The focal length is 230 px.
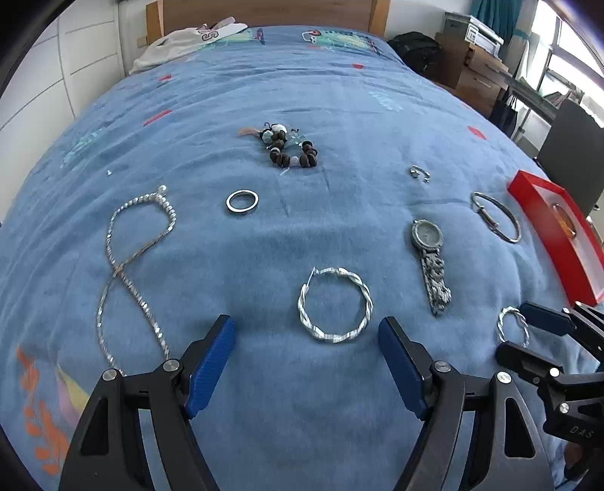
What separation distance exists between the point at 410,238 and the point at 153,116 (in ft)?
1.169

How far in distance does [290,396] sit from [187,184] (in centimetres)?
15.7

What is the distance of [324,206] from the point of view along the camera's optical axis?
5.94 inches

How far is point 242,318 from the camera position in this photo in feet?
0.363

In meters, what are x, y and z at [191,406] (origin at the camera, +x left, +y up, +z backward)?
(0.036, -0.047, -0.055)

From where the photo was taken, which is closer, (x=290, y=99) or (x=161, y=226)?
(x=161, y=226)

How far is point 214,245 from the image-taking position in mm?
129

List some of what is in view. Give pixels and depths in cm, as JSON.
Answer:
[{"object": "blue bed", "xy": [302, 94], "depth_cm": 27.3}]

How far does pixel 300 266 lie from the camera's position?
0.419 feet

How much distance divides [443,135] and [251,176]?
0.283 m

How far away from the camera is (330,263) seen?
0.130 meters

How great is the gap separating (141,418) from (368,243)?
6.55 inches

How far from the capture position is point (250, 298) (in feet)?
0.381

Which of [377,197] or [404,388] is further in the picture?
[377,197]

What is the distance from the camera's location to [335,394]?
0.096 m

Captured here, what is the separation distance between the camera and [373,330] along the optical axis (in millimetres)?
113

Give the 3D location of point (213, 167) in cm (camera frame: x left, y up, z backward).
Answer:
(7.4, 7.2, -16.6)

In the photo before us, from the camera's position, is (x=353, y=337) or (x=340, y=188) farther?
(x=340, y=188)
